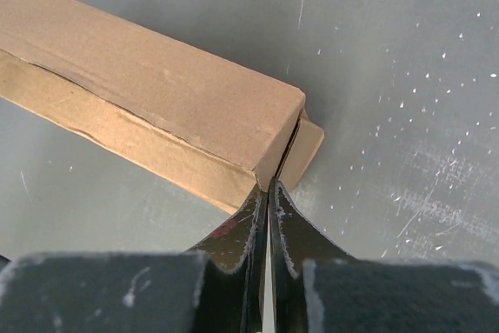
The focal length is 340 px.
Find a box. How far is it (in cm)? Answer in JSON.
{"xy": [209, 123], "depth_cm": 13.4}
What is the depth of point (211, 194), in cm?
14.6
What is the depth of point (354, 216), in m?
0.23
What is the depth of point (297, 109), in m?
0.15
